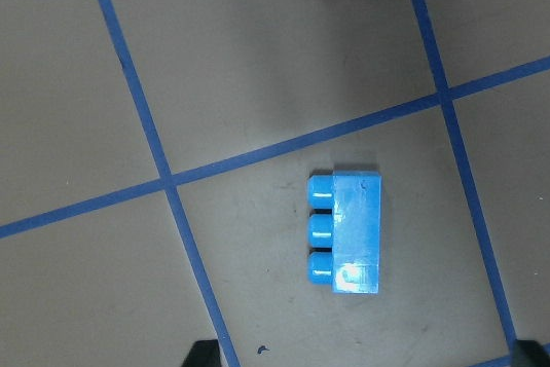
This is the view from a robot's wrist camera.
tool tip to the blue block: 21.2 centimetres
